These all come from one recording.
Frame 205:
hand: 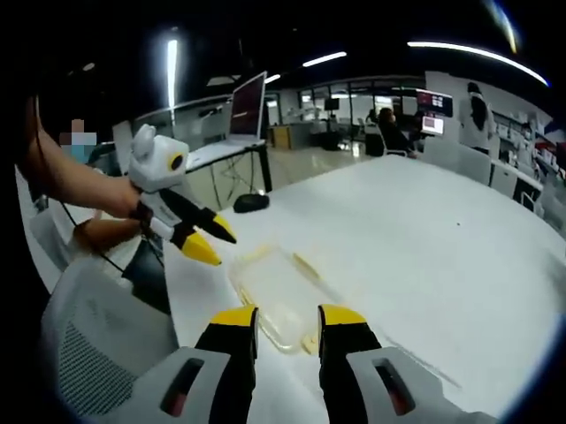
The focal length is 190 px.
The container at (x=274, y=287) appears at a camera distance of 26.5 centimeters.
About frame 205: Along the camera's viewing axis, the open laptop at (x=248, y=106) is 57.3 centimeters out.
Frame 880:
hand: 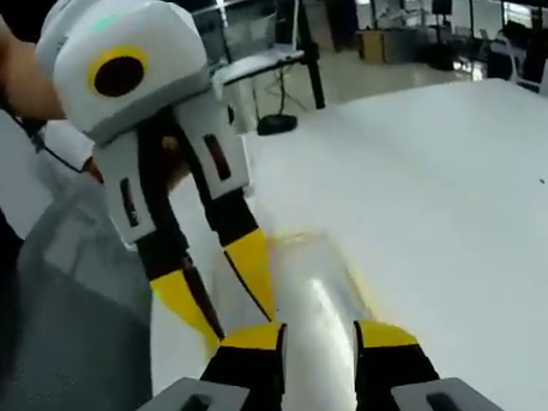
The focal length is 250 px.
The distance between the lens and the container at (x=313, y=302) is 23.2 centimeters.
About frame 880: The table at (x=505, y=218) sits 21.6 centimeters from the camera.
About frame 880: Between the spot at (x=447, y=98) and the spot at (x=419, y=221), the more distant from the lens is the spot at (x=447, y=98).
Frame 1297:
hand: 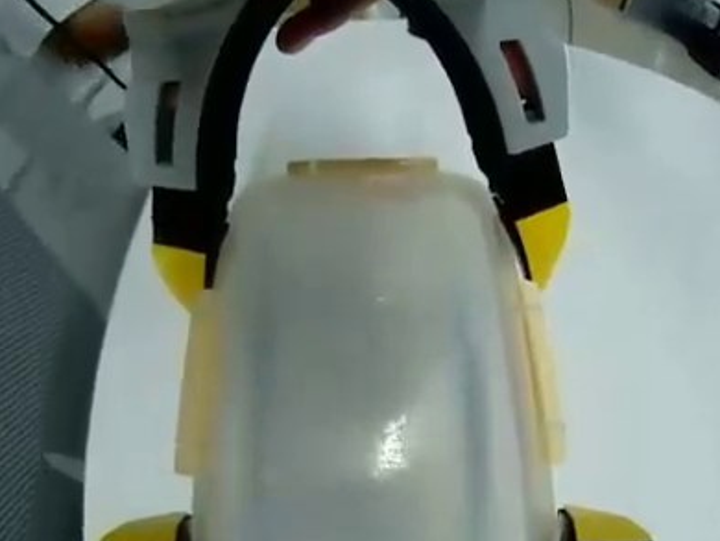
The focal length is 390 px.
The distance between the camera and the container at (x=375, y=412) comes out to 13.8 centimeters.
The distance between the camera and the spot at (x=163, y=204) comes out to 12.0 centimeters.
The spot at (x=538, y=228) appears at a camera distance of 12.2 centimeters.
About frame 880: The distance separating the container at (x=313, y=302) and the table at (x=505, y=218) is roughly 25.8 centimeters.
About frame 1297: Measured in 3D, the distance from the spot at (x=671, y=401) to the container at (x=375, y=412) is 18.4 centimeters.
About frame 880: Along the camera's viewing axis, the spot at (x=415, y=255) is 23.2 centimeters out.
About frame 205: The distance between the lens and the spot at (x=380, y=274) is 25.7 centimeters.
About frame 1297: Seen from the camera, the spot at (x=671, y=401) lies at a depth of 16.9 centimeters.
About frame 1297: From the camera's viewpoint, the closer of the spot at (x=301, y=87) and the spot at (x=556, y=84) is the spot at (x=556, y=84).
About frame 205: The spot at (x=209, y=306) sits 23.8 centimeters from the camera.
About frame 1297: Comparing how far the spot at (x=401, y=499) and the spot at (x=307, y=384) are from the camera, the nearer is the spot at (x=401, y=499).
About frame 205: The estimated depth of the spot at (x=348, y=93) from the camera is 432.2 centimeters.
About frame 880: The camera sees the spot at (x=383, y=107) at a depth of 55.3 centimeters.
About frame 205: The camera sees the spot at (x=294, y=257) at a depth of 31.7 centimeters.
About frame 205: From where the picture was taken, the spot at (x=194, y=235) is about 20.0 centimeters away.
